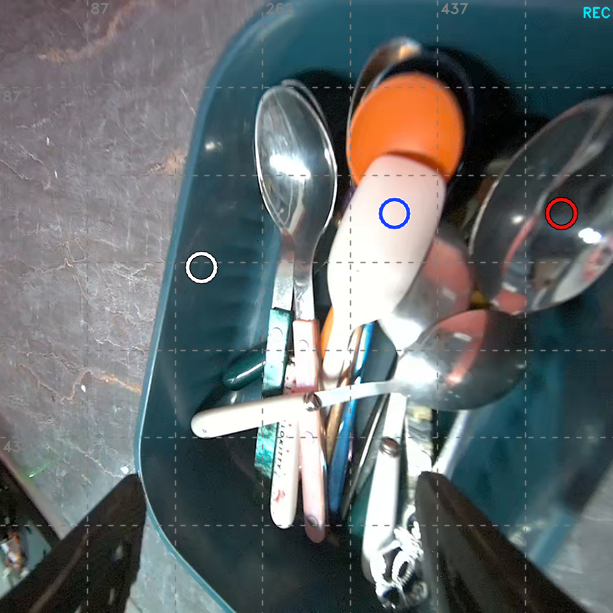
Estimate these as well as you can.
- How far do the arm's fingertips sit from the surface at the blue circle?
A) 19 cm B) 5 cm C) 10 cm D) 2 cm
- C) 10 cm
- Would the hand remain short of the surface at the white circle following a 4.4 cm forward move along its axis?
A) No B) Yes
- B) Yes
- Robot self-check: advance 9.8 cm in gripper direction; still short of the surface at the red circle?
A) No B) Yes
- A) No
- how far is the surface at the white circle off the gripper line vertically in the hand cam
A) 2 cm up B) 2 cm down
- A) 2 cm up
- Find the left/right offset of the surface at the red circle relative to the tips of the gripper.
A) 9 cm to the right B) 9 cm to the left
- A) 9 cm to the right
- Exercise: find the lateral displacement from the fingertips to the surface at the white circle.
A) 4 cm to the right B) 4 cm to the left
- B) 4 cm to the left
